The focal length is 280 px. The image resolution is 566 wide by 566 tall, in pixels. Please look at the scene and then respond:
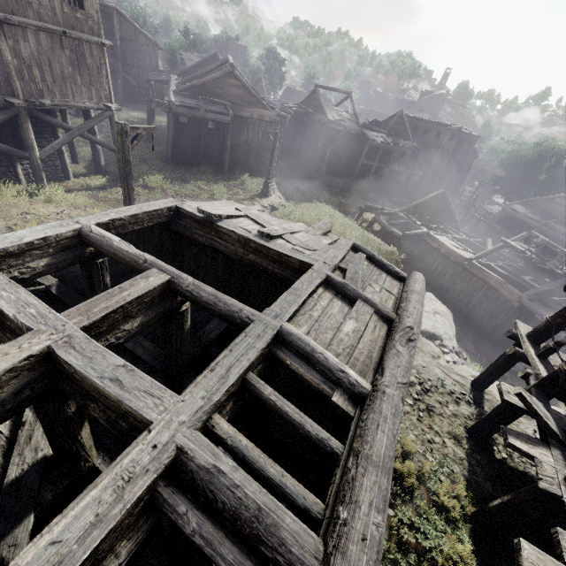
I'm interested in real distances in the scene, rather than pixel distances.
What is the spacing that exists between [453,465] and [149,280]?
839 centimetres

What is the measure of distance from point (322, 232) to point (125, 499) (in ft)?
26.1

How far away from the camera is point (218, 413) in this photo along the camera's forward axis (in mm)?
3646

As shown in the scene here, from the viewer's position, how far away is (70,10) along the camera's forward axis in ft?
42.0

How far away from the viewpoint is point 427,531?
5.85 m

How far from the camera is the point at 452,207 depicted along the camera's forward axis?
29344mm

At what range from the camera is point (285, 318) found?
15.9ft

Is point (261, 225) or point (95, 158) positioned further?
point (95, 158)

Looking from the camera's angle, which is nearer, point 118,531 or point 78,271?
point 118,531

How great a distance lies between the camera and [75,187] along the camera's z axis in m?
16.8

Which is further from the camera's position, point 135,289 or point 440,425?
point 440,425

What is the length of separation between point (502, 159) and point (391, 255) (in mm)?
37855

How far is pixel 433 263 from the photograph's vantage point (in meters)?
24.7

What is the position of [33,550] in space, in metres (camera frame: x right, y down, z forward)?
(-1.86, 1.99, 2.10)

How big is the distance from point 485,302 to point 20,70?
29468mm

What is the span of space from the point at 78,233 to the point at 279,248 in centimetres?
423

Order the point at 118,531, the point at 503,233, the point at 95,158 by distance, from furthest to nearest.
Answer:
1. the point at 503,233
2. the point at 95,158
3. the point at 118,531

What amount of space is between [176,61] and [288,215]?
44371mm

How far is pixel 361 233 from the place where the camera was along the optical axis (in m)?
20.1

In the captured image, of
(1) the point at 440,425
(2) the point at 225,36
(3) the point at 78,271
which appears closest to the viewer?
(1) the point at 440,425

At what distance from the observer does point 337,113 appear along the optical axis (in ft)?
113

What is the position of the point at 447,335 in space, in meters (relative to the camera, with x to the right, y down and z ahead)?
(10.57, 3.37, 18.14)

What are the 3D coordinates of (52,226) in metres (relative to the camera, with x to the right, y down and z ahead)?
(-4.51, -1.10, 5.54)
